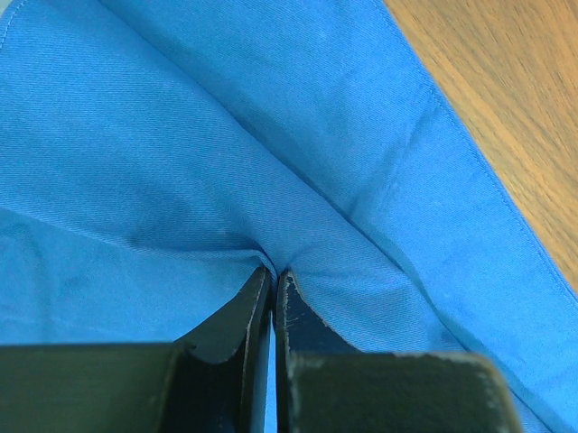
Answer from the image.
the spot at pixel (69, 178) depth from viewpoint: 16 cm.
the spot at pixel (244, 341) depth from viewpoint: 8 cm.
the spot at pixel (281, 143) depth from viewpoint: 16 cm.
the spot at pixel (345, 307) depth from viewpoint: 17 cm.
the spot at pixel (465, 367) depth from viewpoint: 3 cm.
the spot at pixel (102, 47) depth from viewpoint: 15 cm.
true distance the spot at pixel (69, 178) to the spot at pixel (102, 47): 6 cm.
